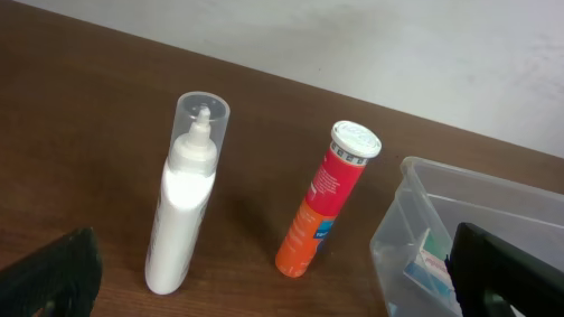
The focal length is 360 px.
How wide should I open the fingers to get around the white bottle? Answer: ~26mm.
